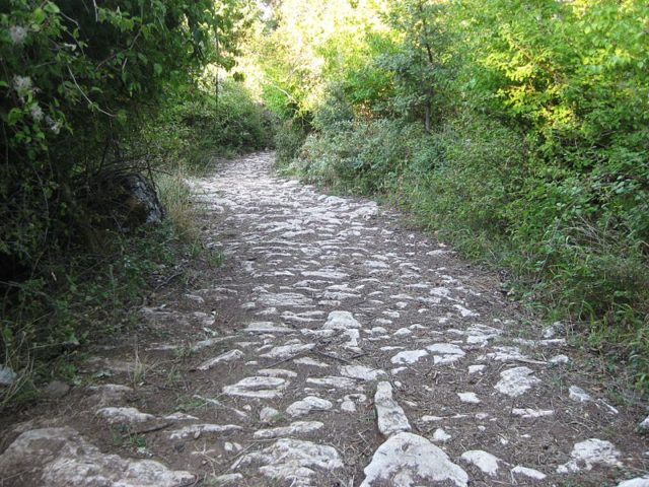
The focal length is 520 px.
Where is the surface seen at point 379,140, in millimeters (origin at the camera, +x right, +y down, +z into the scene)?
(1090, -2030, 10328)

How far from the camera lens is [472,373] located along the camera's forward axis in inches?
137

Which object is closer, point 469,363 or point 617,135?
point 469,363

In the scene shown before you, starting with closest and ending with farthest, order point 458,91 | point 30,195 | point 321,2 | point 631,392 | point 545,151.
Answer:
point 631,392
point 30,195
point 545,151
point 458,91
point 321,2

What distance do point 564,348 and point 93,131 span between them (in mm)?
4085

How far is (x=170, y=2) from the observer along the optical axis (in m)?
3.81

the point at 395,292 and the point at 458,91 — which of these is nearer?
the point at 395,292

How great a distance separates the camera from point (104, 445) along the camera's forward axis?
8.54ft

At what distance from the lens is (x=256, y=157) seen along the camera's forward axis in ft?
57.3

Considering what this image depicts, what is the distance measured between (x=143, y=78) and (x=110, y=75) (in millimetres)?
1004

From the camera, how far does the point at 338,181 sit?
10.7 meters

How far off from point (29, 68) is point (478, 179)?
199 inches

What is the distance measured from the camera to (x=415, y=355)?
148 inches

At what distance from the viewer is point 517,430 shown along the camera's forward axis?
2850mm

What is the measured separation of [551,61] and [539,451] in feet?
15.0

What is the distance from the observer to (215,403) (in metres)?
3.05

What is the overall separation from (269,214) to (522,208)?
4222mm

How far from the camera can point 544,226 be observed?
17.2 feet

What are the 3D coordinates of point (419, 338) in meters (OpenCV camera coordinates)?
(0.73, 0.73, 4.04)

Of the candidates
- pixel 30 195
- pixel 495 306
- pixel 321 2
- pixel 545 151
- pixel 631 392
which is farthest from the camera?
pixel 321 2

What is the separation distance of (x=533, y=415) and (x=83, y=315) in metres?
3.12

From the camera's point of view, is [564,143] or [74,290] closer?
[74,290]

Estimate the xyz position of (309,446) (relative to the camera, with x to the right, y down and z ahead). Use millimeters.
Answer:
(-75, 1031, 2654)
